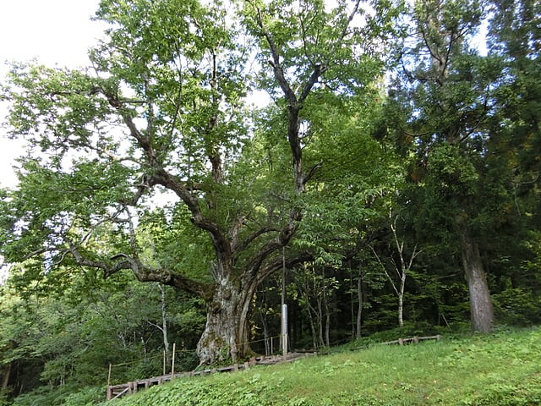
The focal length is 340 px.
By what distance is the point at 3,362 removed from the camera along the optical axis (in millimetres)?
19328

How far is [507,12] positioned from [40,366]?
108 ft

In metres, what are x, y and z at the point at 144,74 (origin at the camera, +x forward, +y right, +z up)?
(10.76, -4.02, 4.10)

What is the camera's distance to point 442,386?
4.97 meters

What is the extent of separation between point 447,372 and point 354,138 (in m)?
8.38

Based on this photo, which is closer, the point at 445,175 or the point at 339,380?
the point at 339,380

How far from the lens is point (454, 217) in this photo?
911 centimetres

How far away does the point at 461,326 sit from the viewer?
13031mm

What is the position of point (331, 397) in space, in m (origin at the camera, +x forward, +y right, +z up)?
(5.31, 0.97, -3.06)

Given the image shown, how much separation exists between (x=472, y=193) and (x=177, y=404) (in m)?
8.56

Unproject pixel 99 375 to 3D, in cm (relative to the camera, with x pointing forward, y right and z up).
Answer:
(1659, -845, -853)

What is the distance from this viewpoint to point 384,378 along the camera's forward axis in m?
5.67

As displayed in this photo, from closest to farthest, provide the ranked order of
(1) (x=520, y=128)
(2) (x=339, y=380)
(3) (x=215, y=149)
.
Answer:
(2) (x=339, y=380)
(1) (x=520, y=128)
(3) (x=215, y=149)

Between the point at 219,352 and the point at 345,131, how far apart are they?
8681mm

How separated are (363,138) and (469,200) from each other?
423 cm

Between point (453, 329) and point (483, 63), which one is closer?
point (483, 63)

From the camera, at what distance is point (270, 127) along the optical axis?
39.3 feet

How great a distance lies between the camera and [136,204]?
1044 centimetres

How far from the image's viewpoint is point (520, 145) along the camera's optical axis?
811 centimetres

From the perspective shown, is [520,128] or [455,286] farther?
[455,286]

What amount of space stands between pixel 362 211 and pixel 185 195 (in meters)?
5.89

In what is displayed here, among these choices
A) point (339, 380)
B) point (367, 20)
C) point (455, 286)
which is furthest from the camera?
point (455, 286)

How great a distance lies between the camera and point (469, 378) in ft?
16.4
